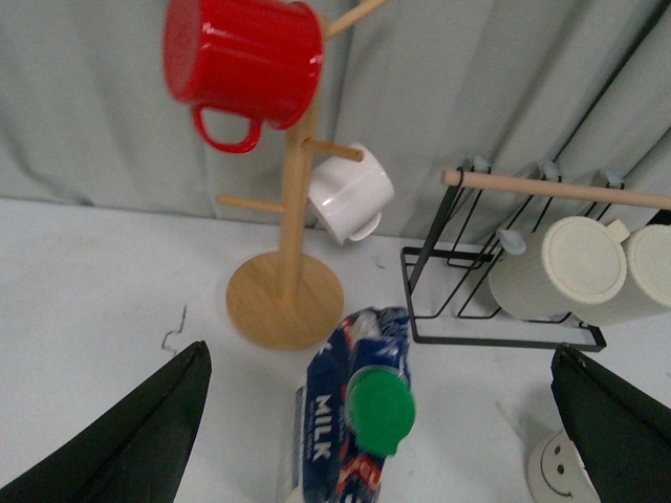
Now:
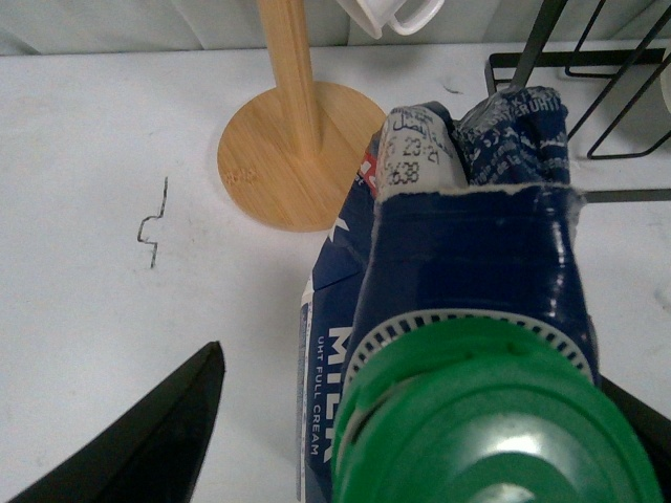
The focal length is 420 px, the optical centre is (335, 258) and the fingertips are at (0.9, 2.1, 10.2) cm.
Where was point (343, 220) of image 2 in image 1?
[330, 344]
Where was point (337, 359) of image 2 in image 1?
[321, 411]
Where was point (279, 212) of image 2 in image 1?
[266, 335]
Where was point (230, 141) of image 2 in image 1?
[235, 285]
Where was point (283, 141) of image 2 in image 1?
[270, 289]
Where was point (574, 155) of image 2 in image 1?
[451, 314]
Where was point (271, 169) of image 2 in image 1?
[261, 306]
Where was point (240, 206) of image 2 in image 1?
[239, 329]
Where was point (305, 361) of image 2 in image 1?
[301, 415]
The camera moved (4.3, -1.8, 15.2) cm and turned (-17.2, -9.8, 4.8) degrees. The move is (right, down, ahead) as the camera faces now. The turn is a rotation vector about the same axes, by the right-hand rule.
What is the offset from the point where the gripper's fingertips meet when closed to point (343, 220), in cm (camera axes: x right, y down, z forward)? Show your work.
Same point in image 1: (330, 344)
Lens distortion: small
Corrected for the turn = (330, 344) rotated by (17.2, 9.8, -4.8) degrees = (404, 214)
Disparity in x = 404 − 343 = 61 px
Pixels from centre = 404 − 335 = 69 px
Depth = (focal length × move right − pixels from centre × move ahead) ÷ disparity = (420 × 4.3 − 69 × 15.2) ÷ 61 = (1806 − 1048.8) ÷ 61 = 757.2 ÷ 61 = 12.4 cm
Right of the camera = (x − centre x) × depth ÷ focal length = (343 − 335) × 12.4 ÷ 420 = 0.2 cm
Down from the camera = (y − centre y) × depth ÷ focal length = (220 − 258) × 12.4 ÷ 420 = -1.1 cm
Offset = (right, down, depth) − fingertips = (0.2, -1.1, 12.4) − (0.9, 2.1, 10.2) = (-0.7, -3.2, 2.2) cm
Is that point where the fingertips would close? no
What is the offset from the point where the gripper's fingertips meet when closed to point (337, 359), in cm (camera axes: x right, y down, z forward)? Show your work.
Same point in image 1: (321, 411)
Lens distortion: small
Corrected for the turn = (321, 411) rotated by (17.2, 9.8, -4.8) degrees = (399, 277)
Disparity in y = 277 − 359 = -82 px
Pixels from centre = 277 − 258 = 19 px
Depth = (focal length × move down − pixels from centre × move ahead) ÷ disparity = (420 × (-1.8) − 19 × 15.2) ÷ (-82) = (-756 − 288.8) ÷ (-82) = -1044.8 ÷ (-82) = 12.7 cm
Right of the camera = (x − centre x) × depth ÷ focal length = (337 − 335) × 12.7 ÷ 420 = 0.1 cm
Down from the camera = (y − centre y) × depth ÷ focal length = (359 − 258) × 12.7 ÷ 420 = 3.1 cm
Offset = (right, down, depth) − fingertips = (0.1, 3.1, 12.7) − (0.9, 2.1, 10.2) = (-0.8, 1.0, 2.5) cm
Is that point where the fingertips would close? no
